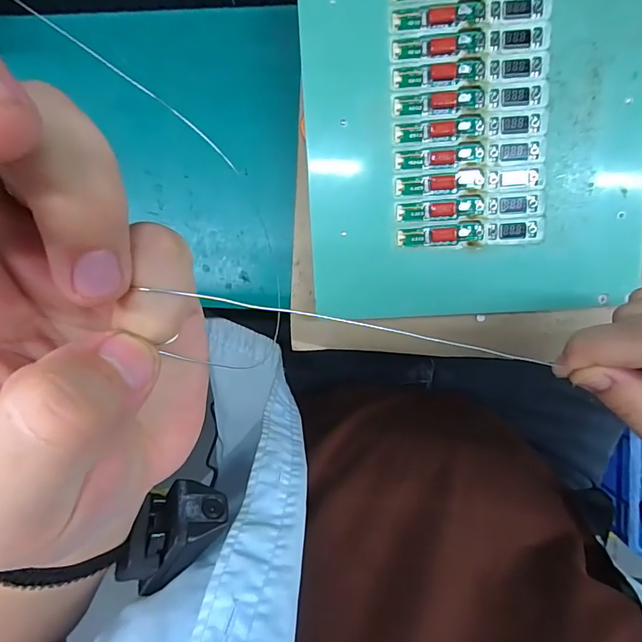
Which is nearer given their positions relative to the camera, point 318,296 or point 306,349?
point 318,296

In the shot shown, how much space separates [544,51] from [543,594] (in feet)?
1.025

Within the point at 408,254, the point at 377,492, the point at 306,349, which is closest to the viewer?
the point at 377,492

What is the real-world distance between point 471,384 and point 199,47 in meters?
0.395

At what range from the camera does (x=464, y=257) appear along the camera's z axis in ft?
1.000

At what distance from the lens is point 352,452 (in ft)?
1.020

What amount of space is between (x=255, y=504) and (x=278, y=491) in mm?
15

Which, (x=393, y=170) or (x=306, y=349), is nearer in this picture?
(x=393, y=170)

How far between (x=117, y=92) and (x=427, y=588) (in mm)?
376

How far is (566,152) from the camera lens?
0.944 feet

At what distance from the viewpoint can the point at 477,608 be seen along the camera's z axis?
0.700ft

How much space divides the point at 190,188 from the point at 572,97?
263 mm

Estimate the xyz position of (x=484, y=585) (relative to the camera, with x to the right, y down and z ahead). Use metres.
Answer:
(0.083, 0.134, 0.228)

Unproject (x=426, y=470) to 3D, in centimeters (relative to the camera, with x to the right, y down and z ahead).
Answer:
(7.0, 9.9, 29.6)

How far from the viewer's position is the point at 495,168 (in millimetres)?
293

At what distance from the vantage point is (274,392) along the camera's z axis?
362 mm

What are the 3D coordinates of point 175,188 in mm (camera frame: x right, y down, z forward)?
(-108, -99, 333)

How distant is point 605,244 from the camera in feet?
0.977

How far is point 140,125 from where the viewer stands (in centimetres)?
33.2

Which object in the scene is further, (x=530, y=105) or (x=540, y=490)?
(x=540, y=490)

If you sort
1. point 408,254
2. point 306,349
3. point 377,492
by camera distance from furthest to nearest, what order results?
point 306,349
point 408,254
point 377,492

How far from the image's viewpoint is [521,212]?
0.298 metres

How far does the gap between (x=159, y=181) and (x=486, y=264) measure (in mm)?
243
